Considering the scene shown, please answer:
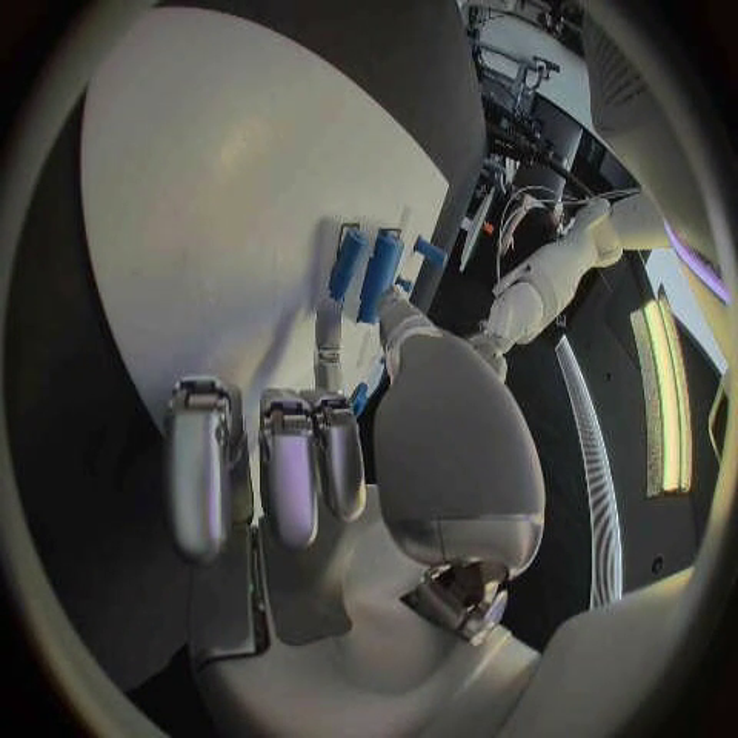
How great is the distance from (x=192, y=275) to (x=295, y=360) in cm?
9.6

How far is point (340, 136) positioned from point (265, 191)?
5.3 cm

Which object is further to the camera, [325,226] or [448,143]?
[448,143]

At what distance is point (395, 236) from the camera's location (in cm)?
15.7

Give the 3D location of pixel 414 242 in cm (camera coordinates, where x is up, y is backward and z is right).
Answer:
(13.7, -25.8, 6.8)

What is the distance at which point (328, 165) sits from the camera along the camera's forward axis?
0.093 m

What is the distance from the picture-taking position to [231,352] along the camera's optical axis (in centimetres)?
9.8

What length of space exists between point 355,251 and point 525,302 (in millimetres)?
372

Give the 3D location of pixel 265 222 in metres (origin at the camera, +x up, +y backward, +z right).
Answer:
(0.055, -0.082, -0.046)

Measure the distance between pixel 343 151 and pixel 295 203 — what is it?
4.1cm

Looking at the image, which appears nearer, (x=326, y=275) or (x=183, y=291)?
(x=183, y=291)

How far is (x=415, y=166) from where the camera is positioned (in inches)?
6.63

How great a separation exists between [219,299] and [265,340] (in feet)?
0.134

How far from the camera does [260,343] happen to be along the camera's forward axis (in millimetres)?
115

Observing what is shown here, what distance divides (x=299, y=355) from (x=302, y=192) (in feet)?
0.309

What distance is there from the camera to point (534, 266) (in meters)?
0.325

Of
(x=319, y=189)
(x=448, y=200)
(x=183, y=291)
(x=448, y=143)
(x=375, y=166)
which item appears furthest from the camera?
(x=448, y=200)

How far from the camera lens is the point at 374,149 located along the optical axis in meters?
0.114

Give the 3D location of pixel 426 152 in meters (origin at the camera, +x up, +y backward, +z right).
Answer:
(0.185, -0.172, 0.067)

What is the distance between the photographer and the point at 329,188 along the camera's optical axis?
10.3cm

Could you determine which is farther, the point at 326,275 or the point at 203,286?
the point at 326,275

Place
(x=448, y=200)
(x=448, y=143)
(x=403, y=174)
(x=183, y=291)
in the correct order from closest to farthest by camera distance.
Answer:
(x=183, y=291) < (x=403, y=174) < (x=448, y=143) < (x=448, y=200)

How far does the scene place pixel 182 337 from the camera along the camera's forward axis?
69mm
